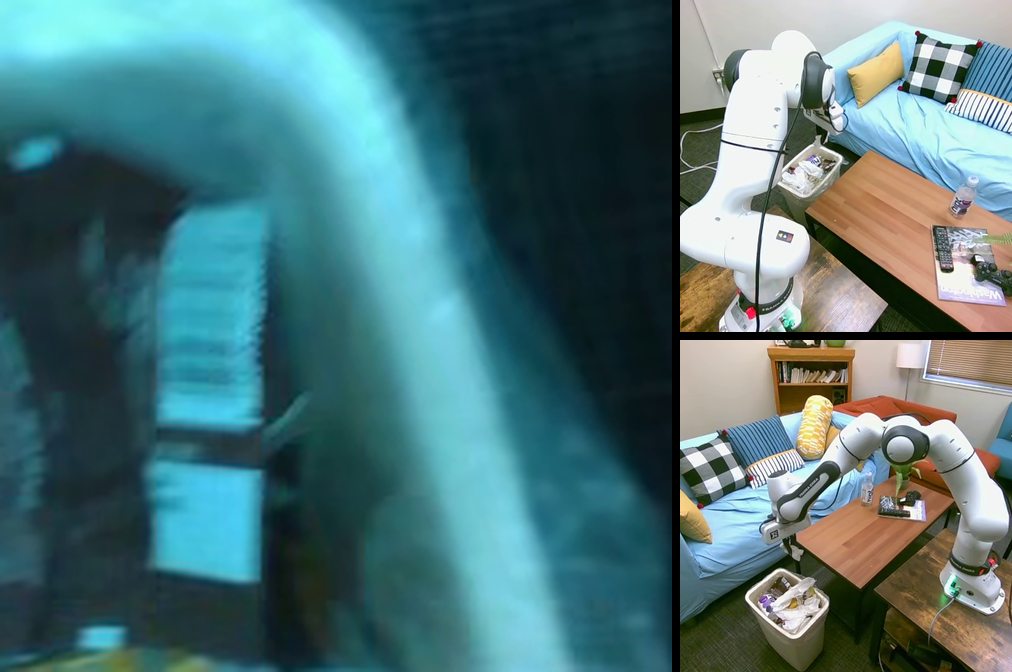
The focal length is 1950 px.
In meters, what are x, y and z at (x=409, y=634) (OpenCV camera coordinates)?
(0.013, 0.053, 0.355)

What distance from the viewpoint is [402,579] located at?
13.76 inches

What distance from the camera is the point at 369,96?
320 millimetres

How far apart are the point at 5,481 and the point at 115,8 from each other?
0.104 meters

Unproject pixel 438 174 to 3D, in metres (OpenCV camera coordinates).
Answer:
(0.017, -0.026, 0.324)

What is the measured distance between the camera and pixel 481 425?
32.4 centimetres

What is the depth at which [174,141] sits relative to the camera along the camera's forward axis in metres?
0.342

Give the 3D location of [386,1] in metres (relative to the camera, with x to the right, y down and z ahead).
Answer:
(0.017, -0.115, 0.680)

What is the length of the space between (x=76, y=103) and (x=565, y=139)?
14.71 inches

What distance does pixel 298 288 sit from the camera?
0.351 meters

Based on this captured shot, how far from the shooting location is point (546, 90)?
27.07 inches

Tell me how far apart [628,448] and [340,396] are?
1.187 feet

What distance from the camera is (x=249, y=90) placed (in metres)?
0.324

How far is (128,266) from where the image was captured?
355 millimetres

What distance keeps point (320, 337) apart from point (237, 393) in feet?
0.062

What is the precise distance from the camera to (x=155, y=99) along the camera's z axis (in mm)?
333

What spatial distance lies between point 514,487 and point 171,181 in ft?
0.277

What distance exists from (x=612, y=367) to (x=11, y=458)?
0.358 m
